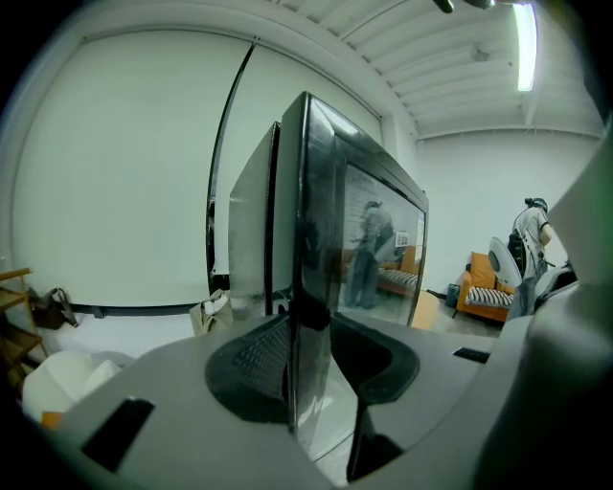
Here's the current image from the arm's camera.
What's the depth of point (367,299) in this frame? 135 millimeters
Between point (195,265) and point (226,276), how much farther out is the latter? 157 millimeters
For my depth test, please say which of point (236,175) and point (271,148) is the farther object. point (236,175)
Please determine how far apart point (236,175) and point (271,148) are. 814 millimeters
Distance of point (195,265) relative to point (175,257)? 118 millimeters
